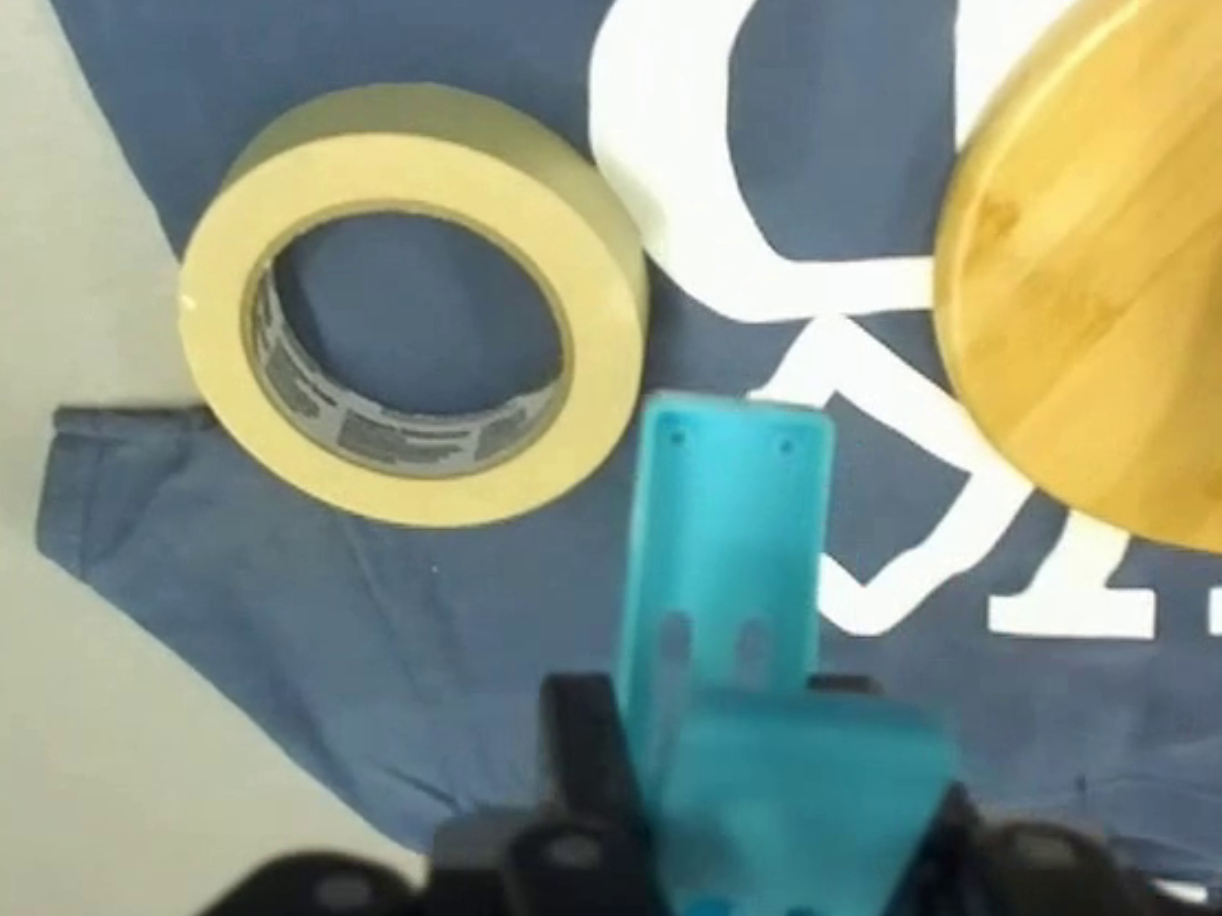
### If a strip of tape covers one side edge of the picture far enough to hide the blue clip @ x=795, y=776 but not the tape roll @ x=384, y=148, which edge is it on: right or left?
right

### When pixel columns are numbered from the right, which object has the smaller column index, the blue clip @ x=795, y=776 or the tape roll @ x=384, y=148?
the blue clip

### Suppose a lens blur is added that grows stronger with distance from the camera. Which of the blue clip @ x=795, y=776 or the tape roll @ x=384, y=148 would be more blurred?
the tape roll

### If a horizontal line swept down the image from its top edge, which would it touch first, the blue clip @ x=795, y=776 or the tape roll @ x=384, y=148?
the tape roll

